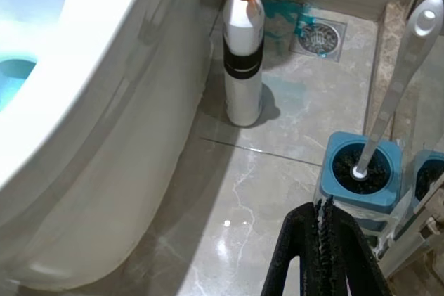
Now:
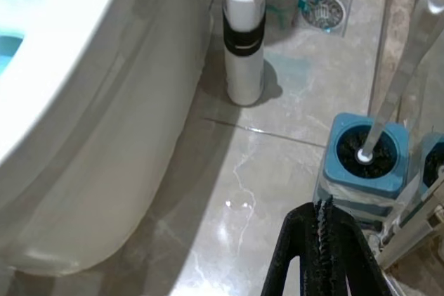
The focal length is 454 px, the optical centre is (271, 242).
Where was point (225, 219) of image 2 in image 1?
[225, 235]
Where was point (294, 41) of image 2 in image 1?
[291, 65]
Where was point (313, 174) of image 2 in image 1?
[310, 192]
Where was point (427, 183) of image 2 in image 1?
[419, 197]
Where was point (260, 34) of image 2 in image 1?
[258, 58]
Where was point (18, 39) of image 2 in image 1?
[31, 63]
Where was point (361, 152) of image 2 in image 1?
[356, 169]
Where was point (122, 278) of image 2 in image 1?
[123, 292]
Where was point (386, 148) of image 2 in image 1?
[380, 164]
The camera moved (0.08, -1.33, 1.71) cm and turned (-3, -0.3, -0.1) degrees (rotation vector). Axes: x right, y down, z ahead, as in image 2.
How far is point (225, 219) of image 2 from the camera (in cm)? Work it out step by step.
In image 1: (225, 235)
Lens distortion: small
With the camera's turn undone = (225, 235) rotated by (3, 0.3, 0.1) degrees = (227, 211)
Shift in y = 211 - 219 = -8 px, too small to triangulate
Depth ~ 72.2 cm
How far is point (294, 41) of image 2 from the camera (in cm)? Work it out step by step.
In image 1: (291, 65)
Lens distortion: small
With the camera's turn undone = (291, 65) rotated by (3, 0.3, 0.1) degrees = (294, 37)
Shift in y = 37 - 41 = -4 px, too small to triangulate
Depth ~ 83.3 cm
